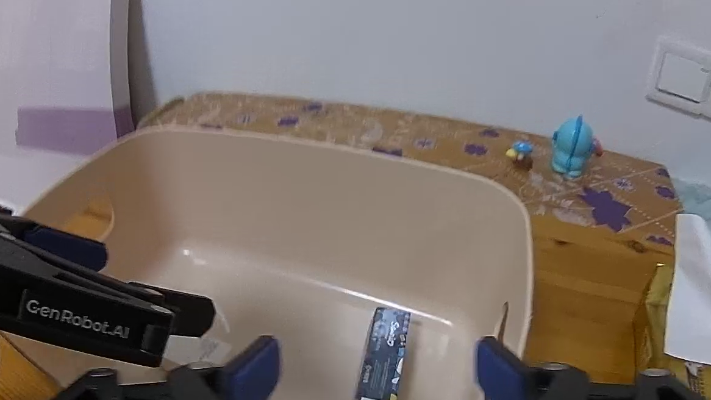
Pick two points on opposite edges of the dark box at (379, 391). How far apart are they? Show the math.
Physical size: about 2.5 cm
Edges: (356, 386), (398, 395)
Size in the image = sqrt((398 - 356)^2 + (395 - 386)^2) = 43 px
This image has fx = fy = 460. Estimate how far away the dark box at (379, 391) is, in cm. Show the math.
Depth = focal length * physical size / size in the image = 460 * 2.5 / 43 = 26.7 cm
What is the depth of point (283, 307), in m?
0.335
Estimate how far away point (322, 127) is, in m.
0.581
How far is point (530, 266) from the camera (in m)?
0.203
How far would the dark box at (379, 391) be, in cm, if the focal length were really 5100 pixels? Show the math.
Depth = focal length * physical size / size in the image = 5100 * 2.5 / 43 = 296.5 cm
